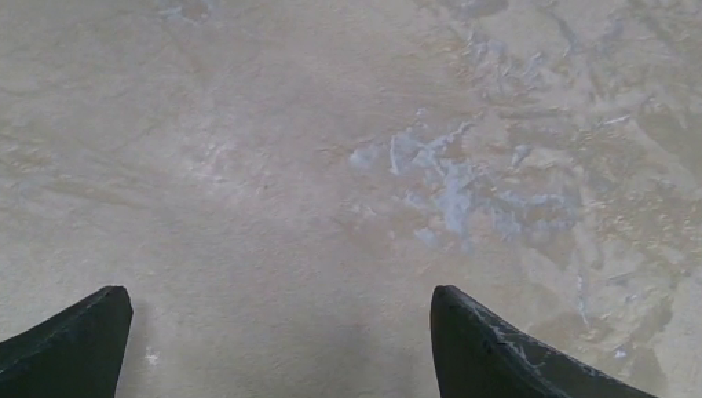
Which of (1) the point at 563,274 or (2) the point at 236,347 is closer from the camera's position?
(2) the point at 236,347

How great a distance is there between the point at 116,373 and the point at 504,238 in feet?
0.413

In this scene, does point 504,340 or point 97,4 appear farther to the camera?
point 97,4

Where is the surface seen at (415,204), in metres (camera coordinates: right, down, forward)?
(0.020, 0.002, 0.194)

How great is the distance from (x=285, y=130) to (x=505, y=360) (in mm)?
115

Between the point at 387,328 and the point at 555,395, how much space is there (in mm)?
100

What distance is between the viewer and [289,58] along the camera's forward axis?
199 millimetres

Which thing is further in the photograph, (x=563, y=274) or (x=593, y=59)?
(x=593, y=59)

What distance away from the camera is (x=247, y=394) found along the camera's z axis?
0.167 meters

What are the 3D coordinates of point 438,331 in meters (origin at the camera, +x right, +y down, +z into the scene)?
(0.020, 0.031, 0.141)

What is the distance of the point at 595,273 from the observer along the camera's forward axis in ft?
0.662

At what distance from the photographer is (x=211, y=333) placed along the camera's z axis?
169 mm

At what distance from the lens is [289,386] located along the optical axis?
17.0 centimetres

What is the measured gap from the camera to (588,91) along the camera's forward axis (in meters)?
0.222

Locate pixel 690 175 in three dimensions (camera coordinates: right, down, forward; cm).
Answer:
(12.2, -0.8, 22.1)

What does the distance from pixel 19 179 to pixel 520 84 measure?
170mm

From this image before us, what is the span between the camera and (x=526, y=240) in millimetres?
200

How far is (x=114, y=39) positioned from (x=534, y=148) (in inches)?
5.76

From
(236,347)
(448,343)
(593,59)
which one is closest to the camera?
(448,343)

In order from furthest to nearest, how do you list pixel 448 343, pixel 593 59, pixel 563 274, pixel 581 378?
pixel 593 59, pixel 563 274, pixel 448 343, pixel 581 378

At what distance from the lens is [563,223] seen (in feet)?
0.671

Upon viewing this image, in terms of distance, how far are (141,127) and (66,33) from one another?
4.0 centimetres

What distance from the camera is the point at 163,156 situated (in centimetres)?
18.0
